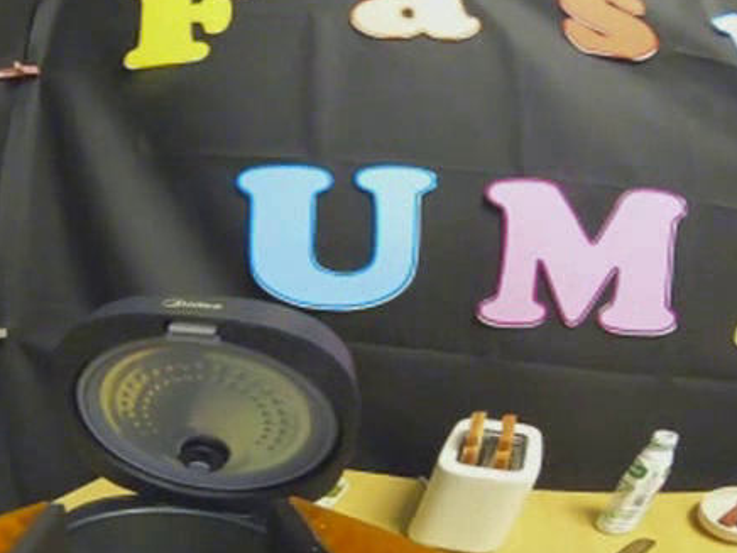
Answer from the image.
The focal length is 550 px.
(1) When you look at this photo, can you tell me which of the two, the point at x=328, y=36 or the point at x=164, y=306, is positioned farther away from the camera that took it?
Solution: the point at x=328, y=36
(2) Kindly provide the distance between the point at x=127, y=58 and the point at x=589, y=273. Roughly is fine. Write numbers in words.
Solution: one hundred eight centimetres
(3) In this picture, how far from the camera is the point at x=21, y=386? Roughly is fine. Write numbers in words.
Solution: one hundred eight centimetres
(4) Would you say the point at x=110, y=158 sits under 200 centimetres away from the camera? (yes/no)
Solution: yes
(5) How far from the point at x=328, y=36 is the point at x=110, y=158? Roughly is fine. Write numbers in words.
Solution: fifty-five centimetres
